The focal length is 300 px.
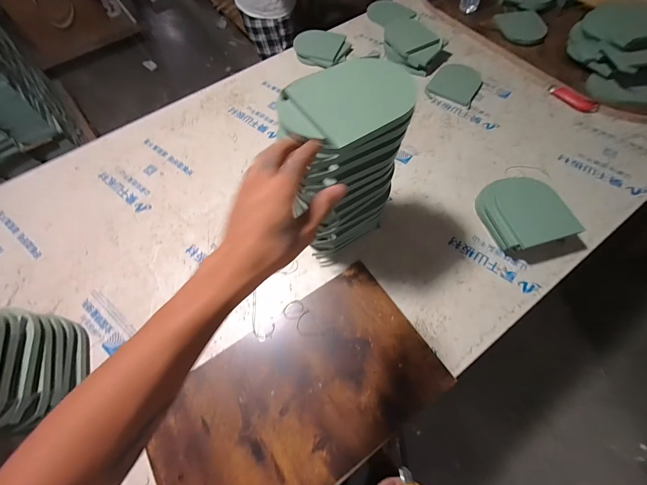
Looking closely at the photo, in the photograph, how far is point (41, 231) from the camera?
79.8 centimetres

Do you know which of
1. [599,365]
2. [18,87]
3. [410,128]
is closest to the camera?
[410,128]

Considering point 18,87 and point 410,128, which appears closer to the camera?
point 410,128

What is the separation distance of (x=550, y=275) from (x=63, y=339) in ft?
3.518

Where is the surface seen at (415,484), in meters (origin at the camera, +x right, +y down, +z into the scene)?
(0.125, 0.328, 0.402)

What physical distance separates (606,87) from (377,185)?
3.101ft

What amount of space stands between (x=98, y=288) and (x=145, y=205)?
0.246 metres

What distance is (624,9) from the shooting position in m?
0.806

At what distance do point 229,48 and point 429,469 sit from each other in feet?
9.815

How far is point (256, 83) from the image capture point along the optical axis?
1.032 m

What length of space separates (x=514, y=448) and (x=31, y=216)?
196.2cm

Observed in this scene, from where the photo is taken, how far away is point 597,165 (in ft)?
2.721

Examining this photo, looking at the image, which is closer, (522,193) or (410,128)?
(522,193)

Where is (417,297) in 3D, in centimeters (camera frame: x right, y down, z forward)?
(21.8, 12.7, 68.5)

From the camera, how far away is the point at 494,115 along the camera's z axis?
0.924m

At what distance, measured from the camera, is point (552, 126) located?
879 mm

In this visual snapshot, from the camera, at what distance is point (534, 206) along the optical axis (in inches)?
26.21

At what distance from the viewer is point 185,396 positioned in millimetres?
612

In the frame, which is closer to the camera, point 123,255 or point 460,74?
point 123,255

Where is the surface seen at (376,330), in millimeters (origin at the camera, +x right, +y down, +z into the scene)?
(116, 193, 651)

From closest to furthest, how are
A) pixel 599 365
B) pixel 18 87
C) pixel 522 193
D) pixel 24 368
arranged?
1. pixel 24 368
2. pixel 522 193
3. pixel 18 87
4. pixel 599 365

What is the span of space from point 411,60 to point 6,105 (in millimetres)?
1585

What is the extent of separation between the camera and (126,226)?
0.796m
